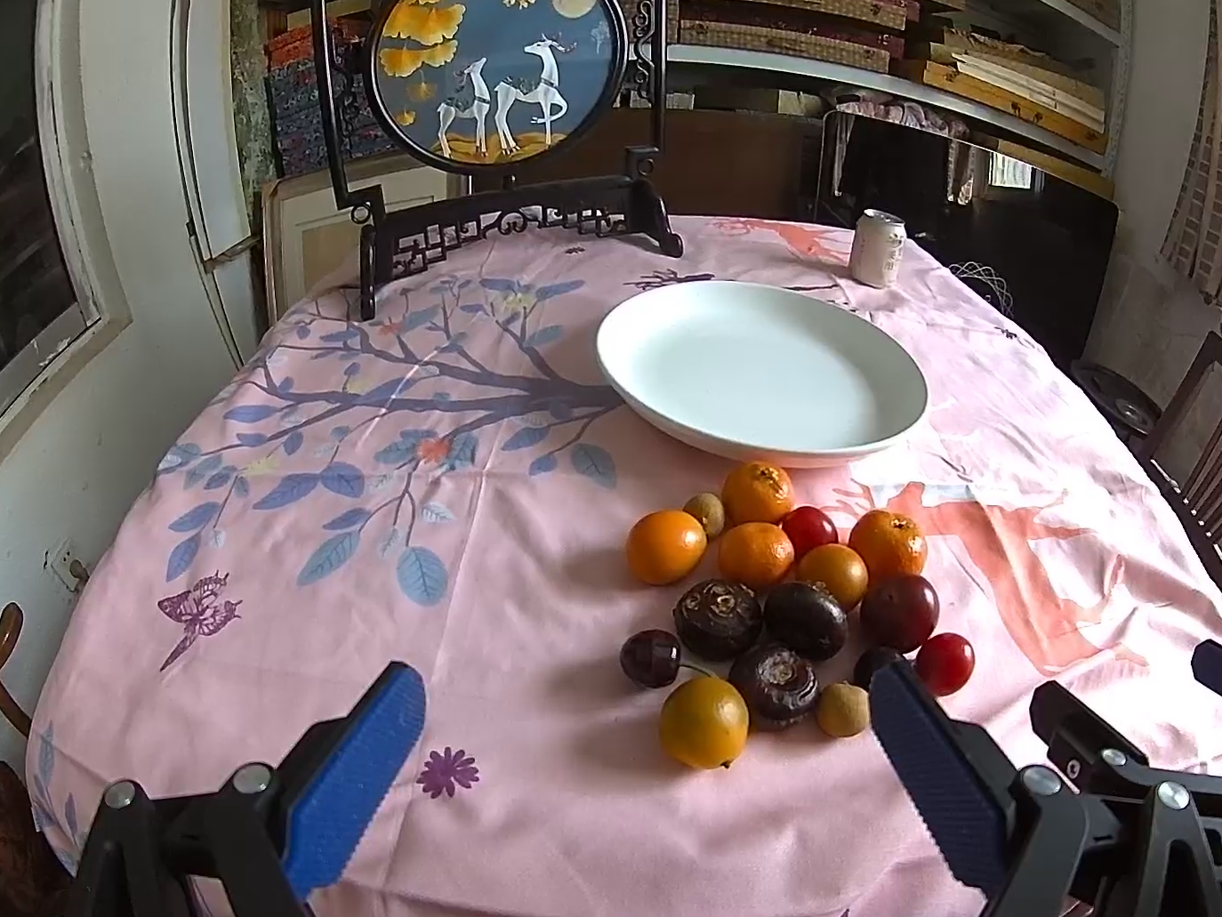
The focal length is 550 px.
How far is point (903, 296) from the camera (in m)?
0.572
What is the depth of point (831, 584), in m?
0.252
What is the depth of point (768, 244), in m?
0.684
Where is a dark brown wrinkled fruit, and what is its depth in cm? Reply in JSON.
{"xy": [716, 616], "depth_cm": 24.3}
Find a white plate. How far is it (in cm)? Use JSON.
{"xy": [745, 371], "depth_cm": 41.9}
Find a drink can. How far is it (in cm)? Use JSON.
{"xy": [879, 238], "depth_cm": 55.5}
